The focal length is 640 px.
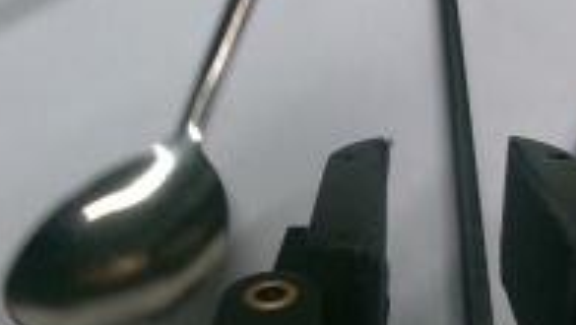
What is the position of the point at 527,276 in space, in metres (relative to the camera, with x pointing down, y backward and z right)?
(0.016, -0.086, 0.033)

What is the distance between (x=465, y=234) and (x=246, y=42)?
7.2cm

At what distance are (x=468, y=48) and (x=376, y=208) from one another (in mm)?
92

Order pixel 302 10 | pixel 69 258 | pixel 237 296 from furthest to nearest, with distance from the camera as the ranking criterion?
pixel 302 10, pixel 69 258, pixel 237 296

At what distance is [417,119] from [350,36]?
2.9 cm

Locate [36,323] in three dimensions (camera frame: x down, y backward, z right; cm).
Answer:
(2.7, -11.4, -4.1)

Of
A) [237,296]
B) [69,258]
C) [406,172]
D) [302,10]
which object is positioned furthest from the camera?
[302,10]

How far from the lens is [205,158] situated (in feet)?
0.488

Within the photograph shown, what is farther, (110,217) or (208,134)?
(208,134)

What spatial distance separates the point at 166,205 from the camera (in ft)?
0.422

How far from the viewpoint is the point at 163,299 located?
11.8cm

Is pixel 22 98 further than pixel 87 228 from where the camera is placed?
Yes

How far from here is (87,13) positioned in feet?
0.560

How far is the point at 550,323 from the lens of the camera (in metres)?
0.076

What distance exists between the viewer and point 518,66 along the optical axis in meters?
0.158

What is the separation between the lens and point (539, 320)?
0.263ft

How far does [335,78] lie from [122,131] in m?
0.051

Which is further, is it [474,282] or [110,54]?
[110,54]

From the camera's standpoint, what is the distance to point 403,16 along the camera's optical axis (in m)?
0.167

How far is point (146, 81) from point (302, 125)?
3.9 cm

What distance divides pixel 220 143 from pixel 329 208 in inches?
2.81

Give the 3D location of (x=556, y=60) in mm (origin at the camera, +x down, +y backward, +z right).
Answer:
(-27, -159, 70)

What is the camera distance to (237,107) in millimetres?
156
